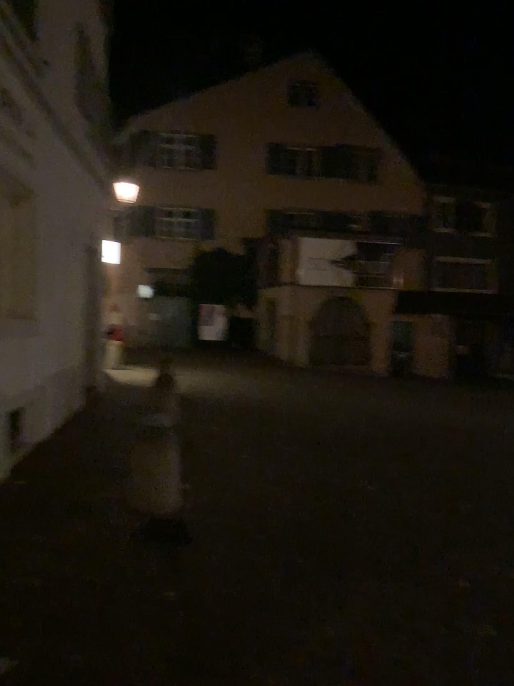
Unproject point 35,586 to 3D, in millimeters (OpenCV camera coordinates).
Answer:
(-1189, 1351, 3066)

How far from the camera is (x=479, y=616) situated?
3213mm

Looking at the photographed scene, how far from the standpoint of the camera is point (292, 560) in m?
3.70

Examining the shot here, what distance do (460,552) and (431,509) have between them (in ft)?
2.55

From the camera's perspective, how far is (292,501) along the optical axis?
4.75m

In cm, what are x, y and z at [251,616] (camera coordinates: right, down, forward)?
(-2, 147, 298)

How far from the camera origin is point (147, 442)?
14.4 ft

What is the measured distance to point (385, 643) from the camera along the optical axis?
2865 millimetres

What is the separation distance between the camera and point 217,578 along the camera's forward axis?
3.35 meters

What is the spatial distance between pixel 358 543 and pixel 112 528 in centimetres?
173

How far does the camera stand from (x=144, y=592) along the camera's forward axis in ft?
10.2

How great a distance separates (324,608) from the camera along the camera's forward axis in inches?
124

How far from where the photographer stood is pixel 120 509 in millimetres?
4305

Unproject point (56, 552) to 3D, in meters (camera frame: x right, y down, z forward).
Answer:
(-1.23, 1.33, 3.51)
